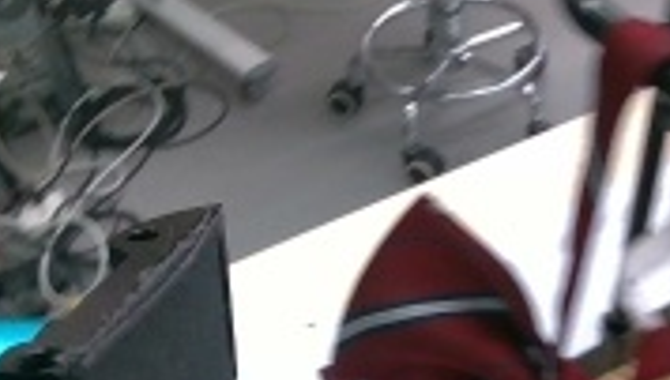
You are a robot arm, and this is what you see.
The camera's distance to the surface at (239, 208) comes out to 140 centimeters.
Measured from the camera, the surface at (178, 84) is 165 centimeters away.
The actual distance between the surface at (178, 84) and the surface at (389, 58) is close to 41 centimeters.
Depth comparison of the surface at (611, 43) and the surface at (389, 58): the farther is the surface at (389, 58).
